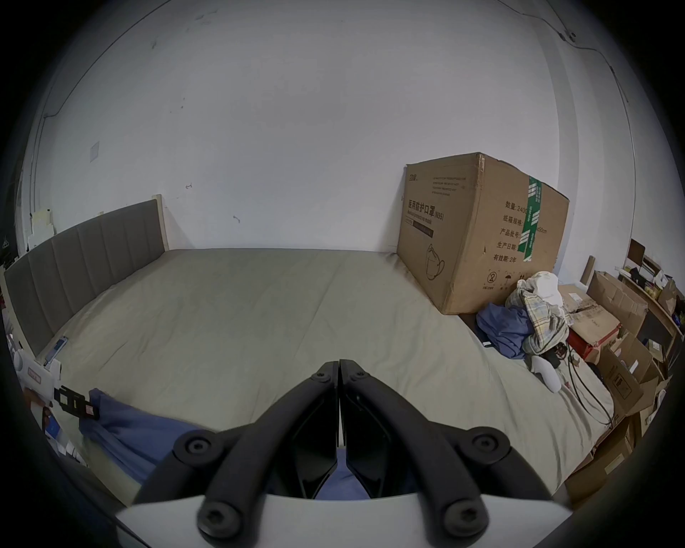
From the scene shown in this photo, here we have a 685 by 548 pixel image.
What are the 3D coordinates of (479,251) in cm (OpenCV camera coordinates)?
(39.9, -6.7, 50.3)

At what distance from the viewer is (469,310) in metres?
0.591

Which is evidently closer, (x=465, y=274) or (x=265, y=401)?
(x=265, y=401)

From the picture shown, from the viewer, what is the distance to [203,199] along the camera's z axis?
964mm

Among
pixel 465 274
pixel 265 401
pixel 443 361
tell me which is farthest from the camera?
pixel 465 274

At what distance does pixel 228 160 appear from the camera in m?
0.886

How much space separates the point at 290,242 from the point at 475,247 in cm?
91.5

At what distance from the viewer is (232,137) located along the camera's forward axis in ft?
2.728

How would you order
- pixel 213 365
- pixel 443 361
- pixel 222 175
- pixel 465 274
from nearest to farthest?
pixel 213 365 < pixel 443 361 < pixel 465 274 < pixel 222 175

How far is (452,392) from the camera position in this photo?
1.083 ft

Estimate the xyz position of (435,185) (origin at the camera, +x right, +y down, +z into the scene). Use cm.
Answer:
(34.3, -33.0, 65.8)

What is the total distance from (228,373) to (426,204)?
2.780 ft

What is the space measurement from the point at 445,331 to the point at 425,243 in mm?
382

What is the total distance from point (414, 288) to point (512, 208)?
0.454m

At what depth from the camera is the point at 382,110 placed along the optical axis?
815mm

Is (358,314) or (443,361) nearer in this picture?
(443,361)

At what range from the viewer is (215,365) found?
0.357 m

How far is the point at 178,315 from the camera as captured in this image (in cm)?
48.0

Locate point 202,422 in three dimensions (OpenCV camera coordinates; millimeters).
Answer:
(-244, 259, 234)

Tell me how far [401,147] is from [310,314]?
0.944 metres

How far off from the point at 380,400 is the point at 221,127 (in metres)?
1.324

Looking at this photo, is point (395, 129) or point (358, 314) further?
point (395, 129)

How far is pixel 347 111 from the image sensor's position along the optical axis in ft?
2.678
